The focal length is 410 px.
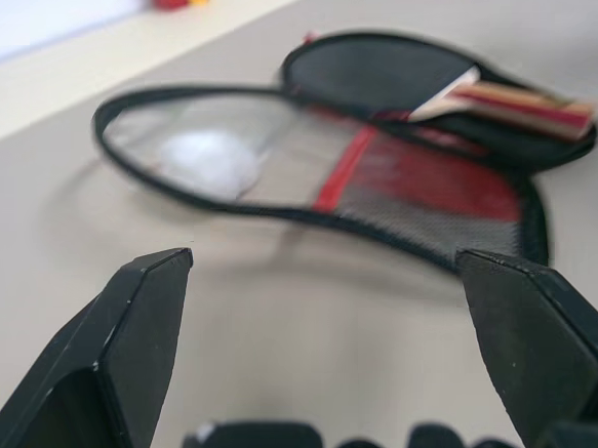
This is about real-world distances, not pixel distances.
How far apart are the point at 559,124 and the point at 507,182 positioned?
0.224ft

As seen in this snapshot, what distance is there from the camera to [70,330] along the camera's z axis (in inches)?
2.47

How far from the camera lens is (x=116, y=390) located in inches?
2.39

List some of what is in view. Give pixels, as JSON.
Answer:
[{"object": "case", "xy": [414, 185]}]

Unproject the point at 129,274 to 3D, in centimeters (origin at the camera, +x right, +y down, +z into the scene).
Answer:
(-3.1, 0.9, 7.4)

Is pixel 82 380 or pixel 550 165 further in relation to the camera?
pixel 550 165

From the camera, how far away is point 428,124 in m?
0.312

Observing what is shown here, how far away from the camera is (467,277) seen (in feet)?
0.331

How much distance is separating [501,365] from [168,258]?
74mm

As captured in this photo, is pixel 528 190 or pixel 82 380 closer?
pixel 82 380

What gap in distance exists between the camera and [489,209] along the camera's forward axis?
0.809 ft

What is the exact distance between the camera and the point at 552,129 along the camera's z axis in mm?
289

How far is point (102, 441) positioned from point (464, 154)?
0.279m

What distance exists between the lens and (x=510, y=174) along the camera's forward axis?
26.9cm

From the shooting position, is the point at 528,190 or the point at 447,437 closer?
the point at 447,437

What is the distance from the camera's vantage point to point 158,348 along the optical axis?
0.078 metres

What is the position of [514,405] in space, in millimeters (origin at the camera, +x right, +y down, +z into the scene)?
(41, 35, 77)

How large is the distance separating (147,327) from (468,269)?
0.075 meters
